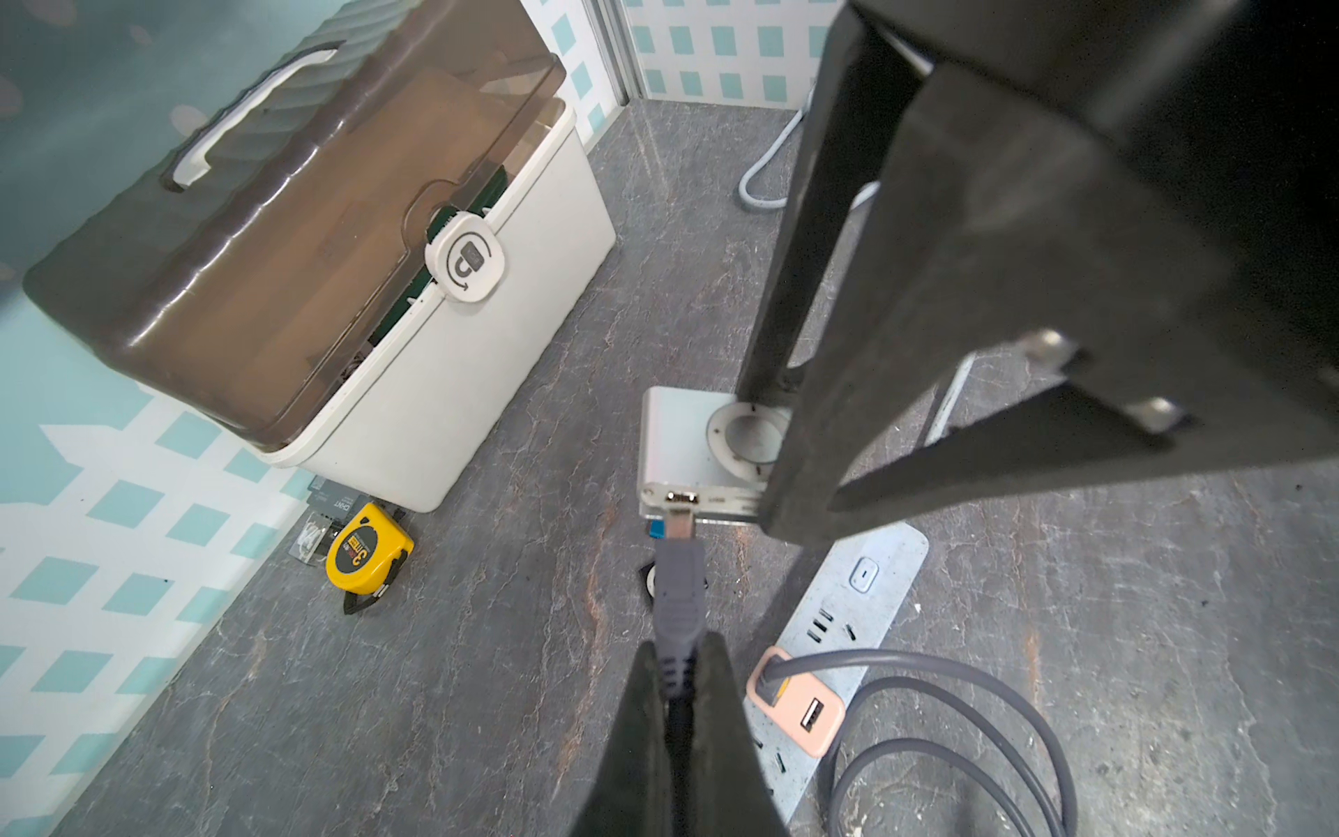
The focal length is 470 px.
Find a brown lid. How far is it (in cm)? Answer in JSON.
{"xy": [225, 286], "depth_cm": 23.6}
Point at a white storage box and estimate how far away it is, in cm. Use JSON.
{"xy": [397, 431], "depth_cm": 32.8}
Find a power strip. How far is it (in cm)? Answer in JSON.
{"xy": [839, 620], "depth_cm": 26.0}
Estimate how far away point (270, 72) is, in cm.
33.8
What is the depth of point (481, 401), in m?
0.388
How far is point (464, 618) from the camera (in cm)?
34.3
